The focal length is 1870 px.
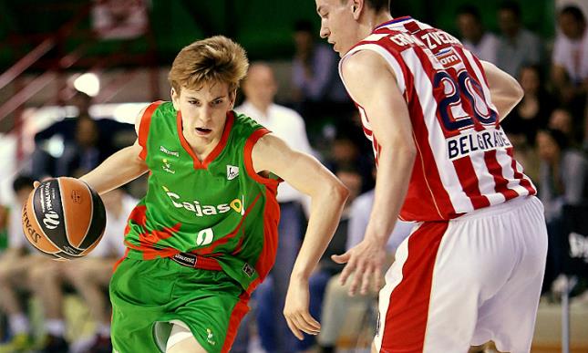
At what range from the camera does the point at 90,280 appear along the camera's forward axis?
1545cm

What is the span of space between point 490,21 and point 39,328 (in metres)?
6.90

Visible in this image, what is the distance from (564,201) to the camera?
14.0 metres

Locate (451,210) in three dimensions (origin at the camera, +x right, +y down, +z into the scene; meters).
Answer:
(0.52, 0.11, 6.16)

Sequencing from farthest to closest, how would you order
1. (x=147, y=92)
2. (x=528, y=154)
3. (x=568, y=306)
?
1. (x=147, y=92)
2. (x=528, y=154)
3. (x=568, y=306)

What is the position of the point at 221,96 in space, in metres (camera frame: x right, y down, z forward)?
(-0.29, -0.32, 7.43)

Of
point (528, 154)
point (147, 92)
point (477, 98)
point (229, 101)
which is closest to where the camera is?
point (477, 98)

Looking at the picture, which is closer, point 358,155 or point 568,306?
point 568,306

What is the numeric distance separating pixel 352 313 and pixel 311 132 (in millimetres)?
3450

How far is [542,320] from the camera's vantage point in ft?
45.2

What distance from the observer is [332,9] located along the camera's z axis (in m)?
6.54

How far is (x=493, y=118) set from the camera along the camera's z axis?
6.42 metres

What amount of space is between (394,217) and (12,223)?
11.6 meters

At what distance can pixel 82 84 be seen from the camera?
22703 mm

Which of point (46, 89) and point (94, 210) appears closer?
point (94, 210)

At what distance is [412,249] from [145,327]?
1.78 m

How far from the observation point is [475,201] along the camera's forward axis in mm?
6129

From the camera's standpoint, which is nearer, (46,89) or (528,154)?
(528,154)

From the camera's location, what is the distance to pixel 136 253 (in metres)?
7.96

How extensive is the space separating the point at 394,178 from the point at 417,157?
65cm

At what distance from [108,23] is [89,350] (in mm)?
8323

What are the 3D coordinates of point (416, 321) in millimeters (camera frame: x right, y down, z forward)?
(401, 475, 6148)

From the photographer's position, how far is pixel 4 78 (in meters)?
20.6
